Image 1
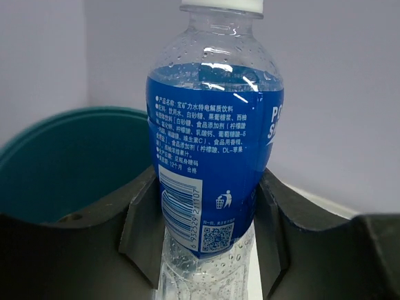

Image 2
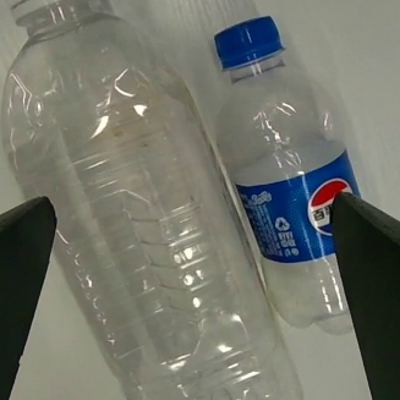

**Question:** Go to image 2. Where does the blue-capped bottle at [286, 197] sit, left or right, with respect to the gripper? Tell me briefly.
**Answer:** To reach the blue-capped bottle at [286, 197], the hand has to go right.

